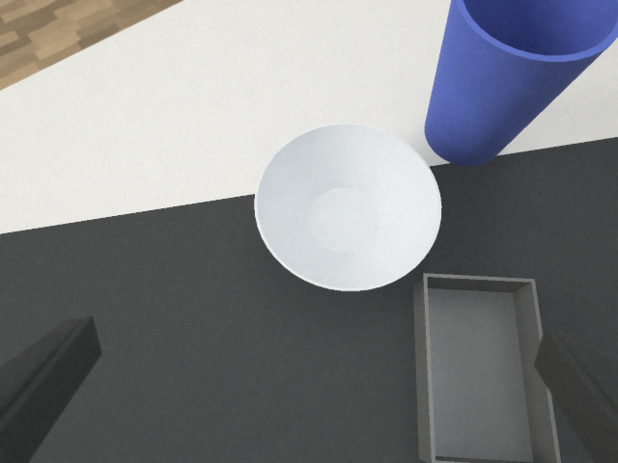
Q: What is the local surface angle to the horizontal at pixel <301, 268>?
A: Approximately 47°
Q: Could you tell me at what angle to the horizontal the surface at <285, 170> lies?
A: Approximately 44°
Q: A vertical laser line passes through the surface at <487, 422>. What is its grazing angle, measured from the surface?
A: Approximately 90°
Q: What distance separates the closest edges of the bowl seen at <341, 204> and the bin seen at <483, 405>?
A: Approximately 0.6cm
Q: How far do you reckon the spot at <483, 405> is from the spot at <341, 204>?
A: Approximately 12.2cm
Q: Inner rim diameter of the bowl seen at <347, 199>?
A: Approximately 9.1cm
